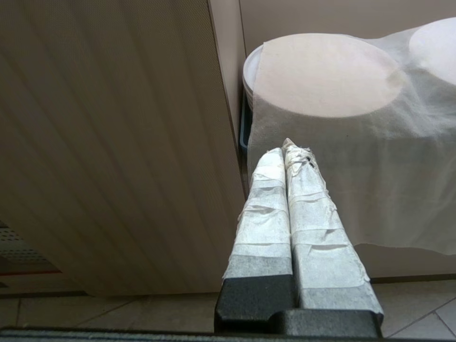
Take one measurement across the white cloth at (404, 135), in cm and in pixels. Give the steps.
Actual size ≈ 38.6 cm
Opposite edges: (404, 31), (404, 246)
Size in pixels = 246 − 31 = 215 px
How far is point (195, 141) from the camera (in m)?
0.384
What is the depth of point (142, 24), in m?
0.285
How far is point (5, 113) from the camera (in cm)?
35.2
